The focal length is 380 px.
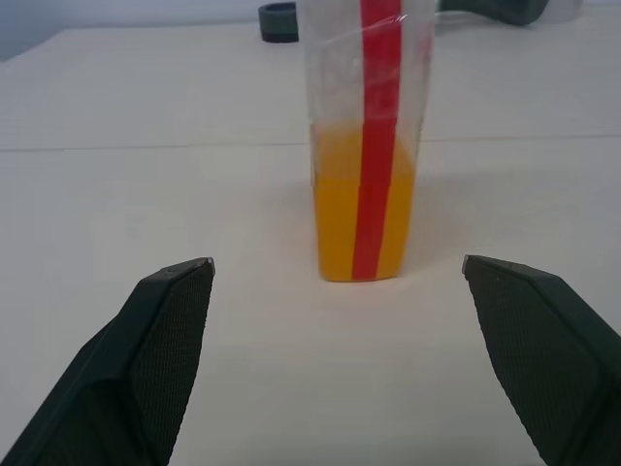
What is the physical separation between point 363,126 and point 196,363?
99 mm

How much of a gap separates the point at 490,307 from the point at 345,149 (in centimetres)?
8.0

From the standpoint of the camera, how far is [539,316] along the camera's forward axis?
7.2cm

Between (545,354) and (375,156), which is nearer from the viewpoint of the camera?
(545,354)

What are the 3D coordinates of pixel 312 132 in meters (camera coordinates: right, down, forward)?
(0.001, -0.038, 0.145)

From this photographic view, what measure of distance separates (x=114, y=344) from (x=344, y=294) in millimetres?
124

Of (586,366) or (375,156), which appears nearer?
(586,366)

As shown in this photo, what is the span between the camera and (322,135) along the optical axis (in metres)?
0.143

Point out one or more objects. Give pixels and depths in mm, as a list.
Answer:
- drink (361, 218): 164 mm

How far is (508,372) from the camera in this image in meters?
0.081

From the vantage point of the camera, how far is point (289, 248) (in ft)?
0.664

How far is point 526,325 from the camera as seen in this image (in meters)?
0.075

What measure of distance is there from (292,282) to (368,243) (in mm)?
41

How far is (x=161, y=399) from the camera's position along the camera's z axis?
0.067 meters

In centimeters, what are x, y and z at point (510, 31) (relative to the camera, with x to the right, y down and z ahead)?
(24.7, -25.0, 46.8)

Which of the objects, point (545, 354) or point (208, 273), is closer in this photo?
point (545, 354)

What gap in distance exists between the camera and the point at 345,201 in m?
0.159

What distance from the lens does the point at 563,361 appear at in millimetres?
65
